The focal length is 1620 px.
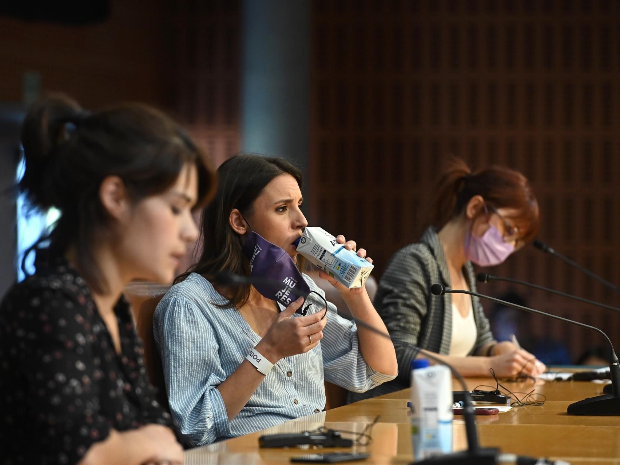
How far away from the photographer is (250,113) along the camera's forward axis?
514 inches

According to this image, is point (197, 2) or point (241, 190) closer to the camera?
point (241, 190)

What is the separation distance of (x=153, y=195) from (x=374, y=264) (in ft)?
38.0

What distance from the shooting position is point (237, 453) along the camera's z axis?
3368 mm

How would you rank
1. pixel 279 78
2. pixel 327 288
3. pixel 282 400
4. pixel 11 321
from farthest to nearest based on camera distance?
pixel 279 78, pixel 327 288, pixel 282 400, pixel 11 321

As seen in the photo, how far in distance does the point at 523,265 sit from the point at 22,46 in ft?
14.9

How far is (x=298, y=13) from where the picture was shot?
13.1m

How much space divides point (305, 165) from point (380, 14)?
5.33 feet

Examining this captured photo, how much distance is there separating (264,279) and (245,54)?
401 inches

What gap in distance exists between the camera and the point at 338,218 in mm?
14299

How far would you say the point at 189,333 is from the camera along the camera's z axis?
4428 mm

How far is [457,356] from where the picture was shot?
6668 millimetres

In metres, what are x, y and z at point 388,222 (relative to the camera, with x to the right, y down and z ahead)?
(0.69, -0.09, 14.28)

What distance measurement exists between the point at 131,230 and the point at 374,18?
1153 centimetres

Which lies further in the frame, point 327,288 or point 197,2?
point 197,2

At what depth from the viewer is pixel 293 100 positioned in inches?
516

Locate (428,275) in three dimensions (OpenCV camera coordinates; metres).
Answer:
(0.50, 0.18, 6.82)

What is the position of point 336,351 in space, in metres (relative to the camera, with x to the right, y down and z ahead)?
(0.09, 0.39, 5.31)

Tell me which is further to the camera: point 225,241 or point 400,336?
point 400,336

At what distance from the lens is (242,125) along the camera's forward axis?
535 inches

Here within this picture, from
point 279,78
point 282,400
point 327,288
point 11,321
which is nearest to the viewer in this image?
point 11,321

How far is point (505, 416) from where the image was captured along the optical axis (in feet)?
14.7

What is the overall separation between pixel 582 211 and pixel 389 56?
2.16 m
